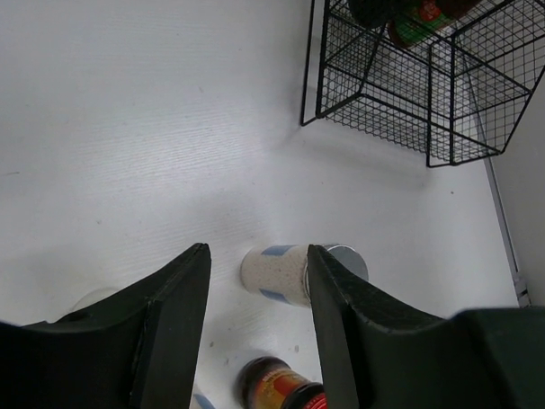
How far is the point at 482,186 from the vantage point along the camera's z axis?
0.635m

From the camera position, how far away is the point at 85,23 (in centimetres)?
35.8

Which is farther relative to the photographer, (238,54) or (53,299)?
(238,54)

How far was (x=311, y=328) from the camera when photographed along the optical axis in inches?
17.14

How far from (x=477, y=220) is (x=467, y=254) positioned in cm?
6.9

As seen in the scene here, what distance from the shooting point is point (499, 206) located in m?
0.682

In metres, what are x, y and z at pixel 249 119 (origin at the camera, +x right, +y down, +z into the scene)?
(-0.028, -0.104, 0.432)

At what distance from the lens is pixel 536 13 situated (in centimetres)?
60.1

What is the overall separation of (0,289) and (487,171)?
2.470ft

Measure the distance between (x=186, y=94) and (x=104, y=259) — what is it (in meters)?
0.198

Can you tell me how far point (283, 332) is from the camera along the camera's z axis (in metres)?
0.417

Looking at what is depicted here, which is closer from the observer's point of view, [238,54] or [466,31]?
[238,54]

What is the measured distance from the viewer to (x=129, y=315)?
0.235 ft

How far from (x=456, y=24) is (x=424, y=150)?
235 mm

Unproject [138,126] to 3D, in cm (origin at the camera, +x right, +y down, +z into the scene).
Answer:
(-14.0, -8.2, 37.1)

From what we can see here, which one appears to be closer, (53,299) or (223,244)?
(53,299)

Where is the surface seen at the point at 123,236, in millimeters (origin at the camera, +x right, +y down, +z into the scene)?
(-149, 33, 351)

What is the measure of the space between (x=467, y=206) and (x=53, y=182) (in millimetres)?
611

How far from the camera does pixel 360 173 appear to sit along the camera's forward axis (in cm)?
50.2

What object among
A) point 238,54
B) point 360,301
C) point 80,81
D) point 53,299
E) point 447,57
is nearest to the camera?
point 360,301

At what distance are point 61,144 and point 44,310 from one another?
0.155 metres

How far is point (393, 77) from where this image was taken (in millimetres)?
557

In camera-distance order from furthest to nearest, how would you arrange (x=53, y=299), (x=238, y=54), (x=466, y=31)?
(x=466, y=31) > (x=238, y=54) > (x=53, y=299)
